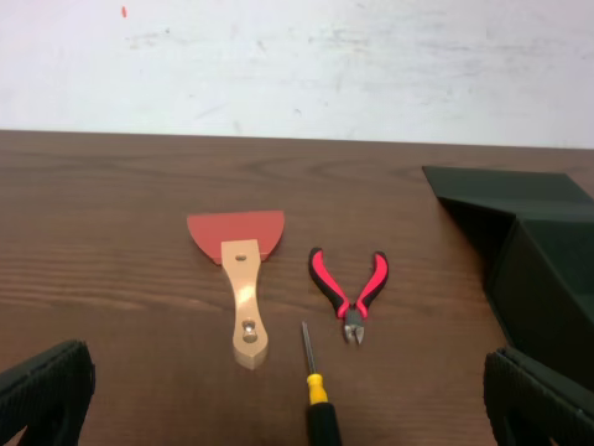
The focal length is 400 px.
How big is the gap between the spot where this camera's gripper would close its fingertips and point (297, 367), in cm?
20.4

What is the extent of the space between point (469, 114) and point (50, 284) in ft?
1.887

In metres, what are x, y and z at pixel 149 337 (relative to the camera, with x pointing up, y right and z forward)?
(-0.087, -0.112, 0.301)

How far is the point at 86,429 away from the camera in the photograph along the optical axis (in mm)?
242

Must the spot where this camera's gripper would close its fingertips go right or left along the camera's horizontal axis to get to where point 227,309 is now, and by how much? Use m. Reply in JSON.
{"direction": "left", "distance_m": 0.055}

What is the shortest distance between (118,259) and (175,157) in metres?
0.216

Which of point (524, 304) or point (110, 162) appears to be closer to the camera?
point (524, 304)

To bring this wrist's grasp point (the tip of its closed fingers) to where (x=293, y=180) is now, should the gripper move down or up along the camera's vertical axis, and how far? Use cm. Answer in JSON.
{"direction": "up", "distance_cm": 8.8}

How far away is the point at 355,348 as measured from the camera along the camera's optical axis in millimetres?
303

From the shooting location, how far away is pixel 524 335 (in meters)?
0.296

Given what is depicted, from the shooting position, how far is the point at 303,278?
364 mm

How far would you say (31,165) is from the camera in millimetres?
514

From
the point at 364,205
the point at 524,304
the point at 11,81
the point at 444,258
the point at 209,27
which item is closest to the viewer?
the point at 524,304

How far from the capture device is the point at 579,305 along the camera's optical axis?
0.240 meters

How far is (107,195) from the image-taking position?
464 mm

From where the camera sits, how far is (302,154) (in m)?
0.573

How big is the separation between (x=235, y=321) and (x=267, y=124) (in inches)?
14.78

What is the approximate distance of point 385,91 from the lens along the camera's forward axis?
577 millimetres

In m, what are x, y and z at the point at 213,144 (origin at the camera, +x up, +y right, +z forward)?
(0.115, -0.123, 0.588)

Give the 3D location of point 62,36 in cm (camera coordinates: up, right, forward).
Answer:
(25.1, -31.6, 53.2)

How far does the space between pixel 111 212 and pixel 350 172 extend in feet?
0.969

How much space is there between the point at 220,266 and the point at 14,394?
0.302 metres

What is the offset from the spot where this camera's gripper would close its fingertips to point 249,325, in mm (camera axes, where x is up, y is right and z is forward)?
(-42, -33, 203)

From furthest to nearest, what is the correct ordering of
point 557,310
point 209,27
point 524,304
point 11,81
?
1. point 11,81
2. point 209,27
3. point 524,304
4. point 557,310

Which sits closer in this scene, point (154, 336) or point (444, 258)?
point (154, 336)

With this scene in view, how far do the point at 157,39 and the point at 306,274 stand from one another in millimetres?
390

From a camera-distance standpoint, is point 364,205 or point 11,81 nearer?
point 364,205
